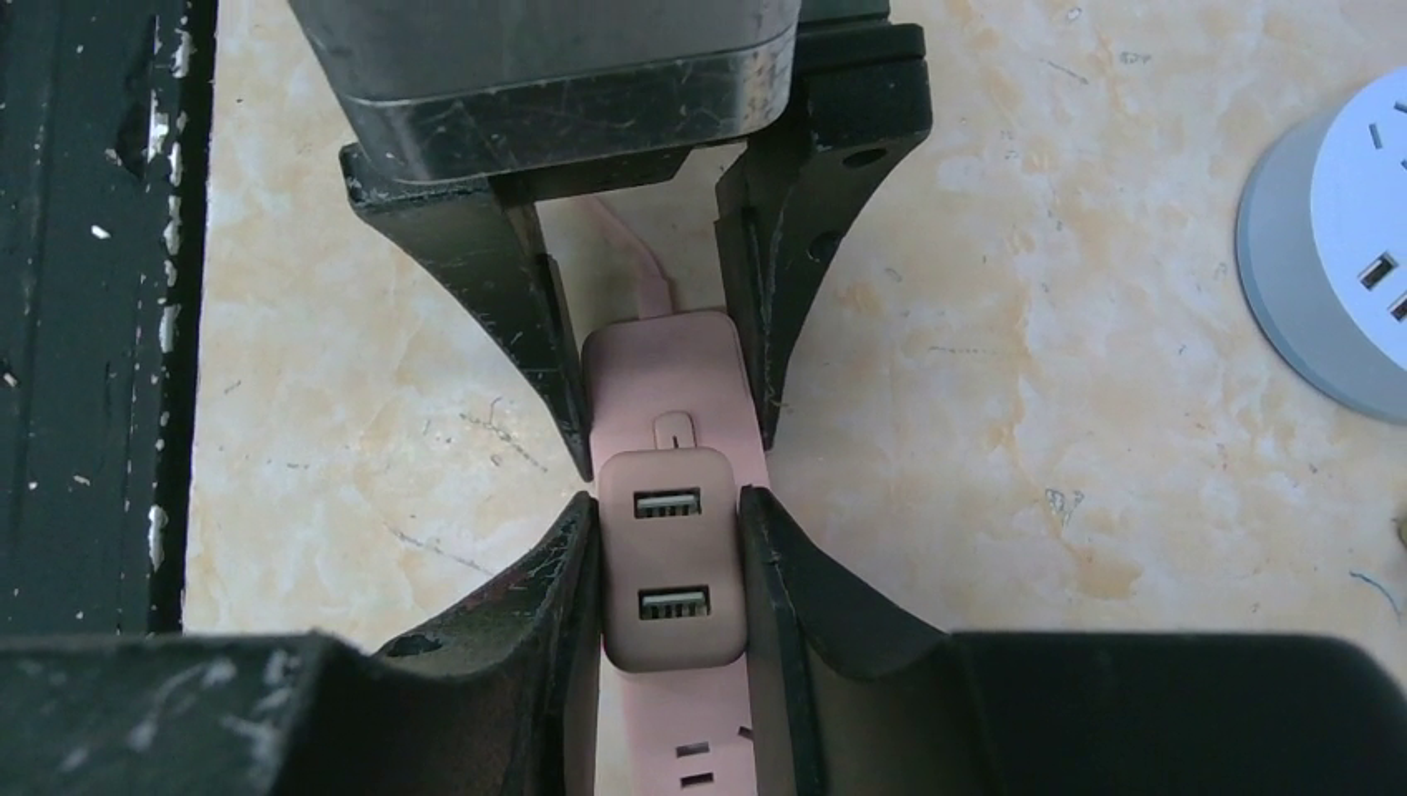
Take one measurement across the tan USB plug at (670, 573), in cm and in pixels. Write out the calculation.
Physical span ≈ 3.9 cm
Edges: (661, 449), (677, 669)
Span in pixels = √((677 − 661)² + (669 − 449)²) = 221 px
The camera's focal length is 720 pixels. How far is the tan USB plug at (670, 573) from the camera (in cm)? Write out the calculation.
Distance = focal length × physical span ÷ span in pixels = 720 × 3.9 ÷ 221 = 12.7 cm
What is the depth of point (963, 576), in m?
0.22
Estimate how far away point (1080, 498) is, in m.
0.22
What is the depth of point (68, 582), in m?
0.21
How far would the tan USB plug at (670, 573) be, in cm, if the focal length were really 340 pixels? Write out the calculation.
Distance = focal length × physical span ÷ span in pixels = 340 × 3.9 ÷ 221 = 6.0 cm
